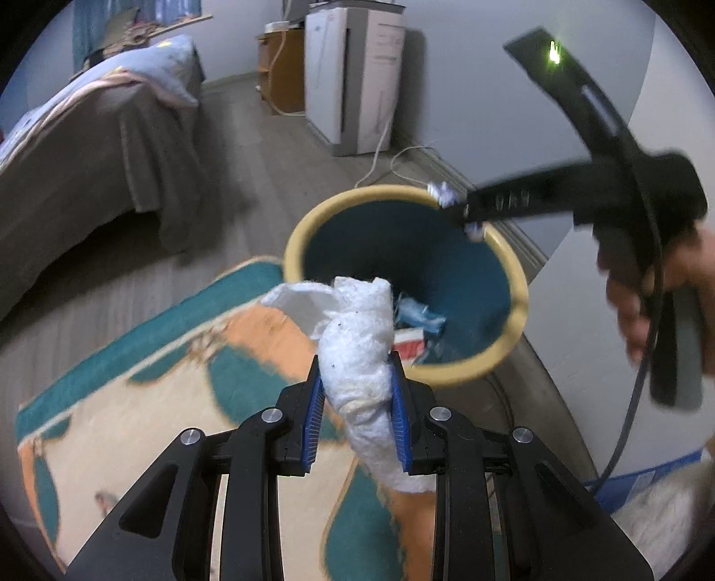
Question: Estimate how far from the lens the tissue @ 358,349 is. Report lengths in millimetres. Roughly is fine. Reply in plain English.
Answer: The tissue @ 358,349 sits about 107 millimeters away.

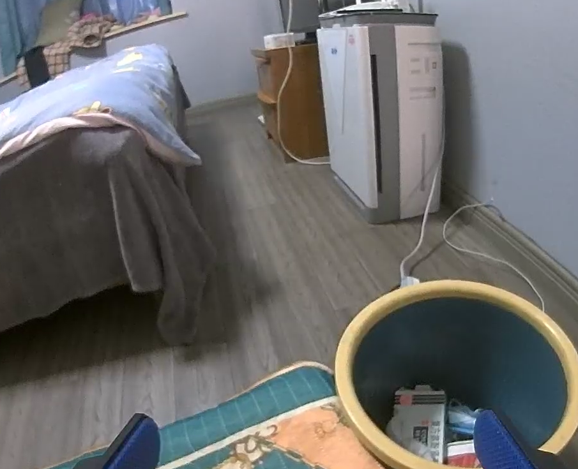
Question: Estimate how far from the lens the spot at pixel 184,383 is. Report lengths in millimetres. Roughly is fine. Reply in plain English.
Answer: The spot at pixel 184,383 sits about 703 millimeters away.

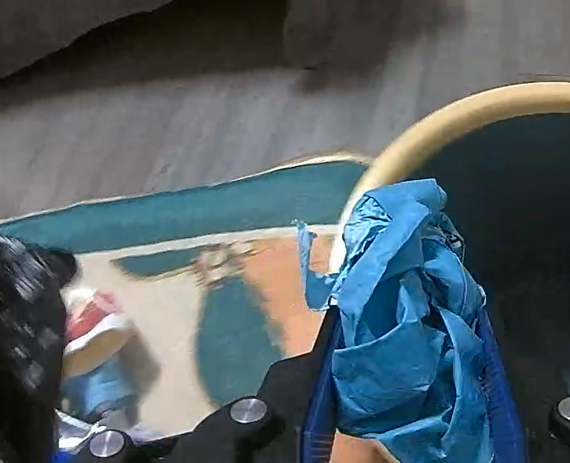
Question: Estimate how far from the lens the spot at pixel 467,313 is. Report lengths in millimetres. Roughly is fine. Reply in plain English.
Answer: The spot at pixel 467,313 sits about 97 millimeters away.

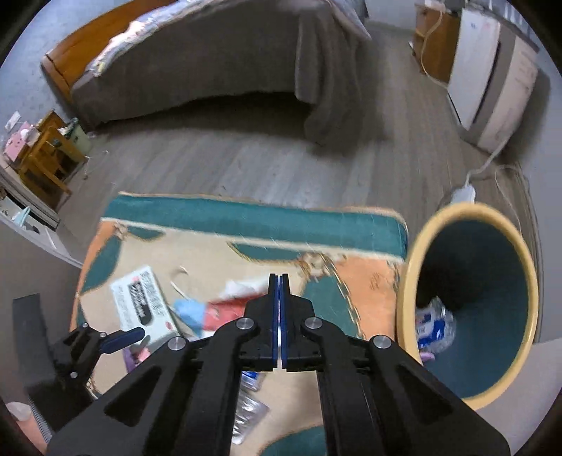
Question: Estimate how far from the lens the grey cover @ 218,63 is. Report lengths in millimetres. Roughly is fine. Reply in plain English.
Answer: The grey cover @ 218,63 sits about 525 millimeters away.

